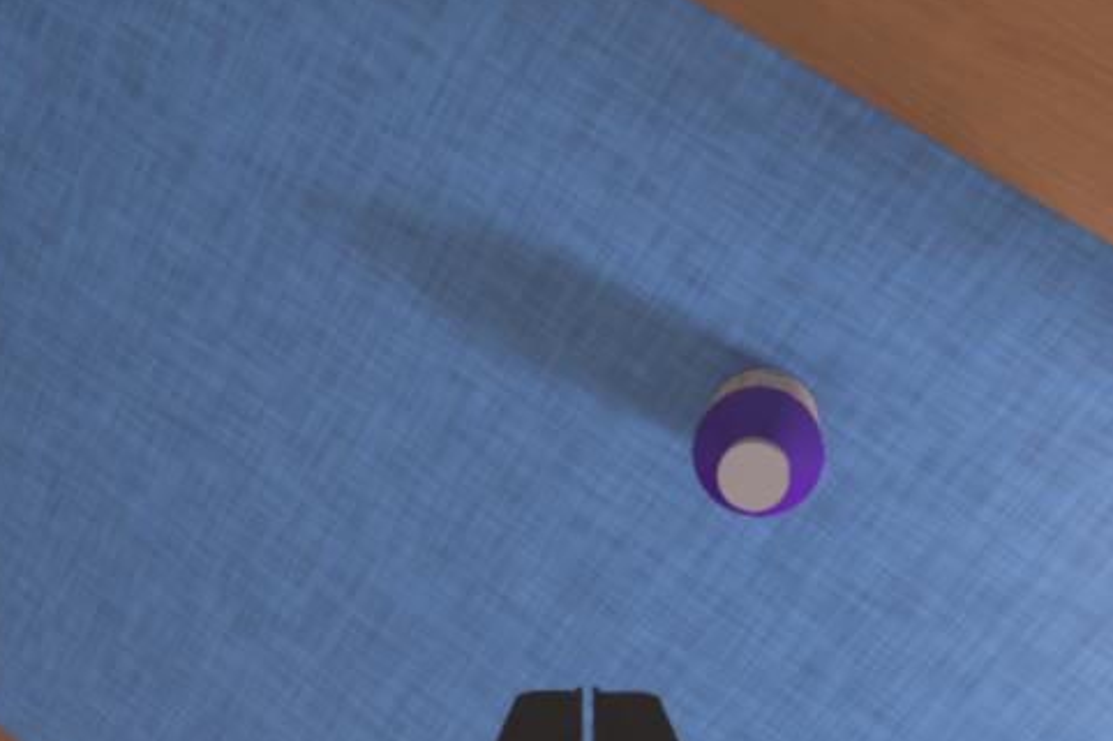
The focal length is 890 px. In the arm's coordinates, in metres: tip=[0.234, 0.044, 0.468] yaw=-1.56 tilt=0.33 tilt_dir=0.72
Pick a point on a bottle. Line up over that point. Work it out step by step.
Bottle: pixel (760, 430)
Going straight down, the gripper lands at: (750, 357)
Error right in the image: about 0.011 m
Error up in the image: about -0.020 m
Image right, in the arm's axes = (cos(yaw), sin(yaw)) = (cos(-1.56), sin(-1.56)) = (0.011, -1.000)
Image up, in the arm's axes = (-sin(yaw), cos(yaw)) = (1.000, 0.011)
Move = error right * image right + error up * image up = 0.011 * (0.011, -1.000) + (-0.020) * (1.000, 0.011) = (-0.020, -0.011) m
Target = tip + move = (0.234, 0.044) + (-0.020, -0.011) = (0.214, 0.033) m
Distance to move = sqrt((-0.020)^2 + (-0.011)^2) = 0.023 m
Lined up already (within 0.02 m)? 0.023 >= 0.02, so no
